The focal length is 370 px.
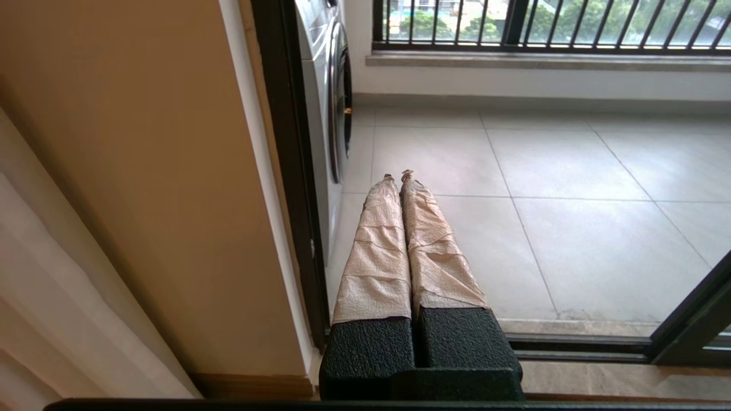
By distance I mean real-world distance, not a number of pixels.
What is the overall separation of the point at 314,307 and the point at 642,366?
0.92 metres

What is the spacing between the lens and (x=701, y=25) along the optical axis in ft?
6.39

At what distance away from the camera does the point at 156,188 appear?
55.0 cm

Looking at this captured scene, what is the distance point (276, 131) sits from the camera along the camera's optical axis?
57.3 centimetres

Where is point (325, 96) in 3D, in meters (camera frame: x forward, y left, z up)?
(1.002, 0.113, 0.306)

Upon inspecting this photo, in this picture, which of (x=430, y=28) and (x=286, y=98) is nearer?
(x=286, y=98)

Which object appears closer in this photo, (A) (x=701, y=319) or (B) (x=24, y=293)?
(B) (x=24, y=293)

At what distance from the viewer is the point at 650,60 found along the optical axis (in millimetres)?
1977

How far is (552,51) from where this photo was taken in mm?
2085

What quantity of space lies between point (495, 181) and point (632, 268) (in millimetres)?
649

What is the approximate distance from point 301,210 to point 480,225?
1.03m

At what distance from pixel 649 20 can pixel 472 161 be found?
48.88 inches

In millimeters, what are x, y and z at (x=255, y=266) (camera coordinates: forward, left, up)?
(663, 201, -102)

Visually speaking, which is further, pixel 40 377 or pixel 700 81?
pixel 700 81

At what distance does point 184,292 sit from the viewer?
2.341 feet

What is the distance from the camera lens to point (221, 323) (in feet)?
2.56

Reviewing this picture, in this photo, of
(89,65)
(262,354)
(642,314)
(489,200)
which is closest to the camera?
(89,65)

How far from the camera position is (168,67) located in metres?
0.43

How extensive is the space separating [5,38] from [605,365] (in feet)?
4.52

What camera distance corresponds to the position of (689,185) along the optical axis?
1.62 m

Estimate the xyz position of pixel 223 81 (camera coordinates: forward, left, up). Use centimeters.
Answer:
(44.3, 17.4, 15.4)

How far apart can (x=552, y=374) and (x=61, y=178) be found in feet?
3.88

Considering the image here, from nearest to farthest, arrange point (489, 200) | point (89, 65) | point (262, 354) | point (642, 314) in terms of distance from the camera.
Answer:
1. point (89, 65)
2. point (262, 354)
3. point (642, 314)
4. point (489, 200)
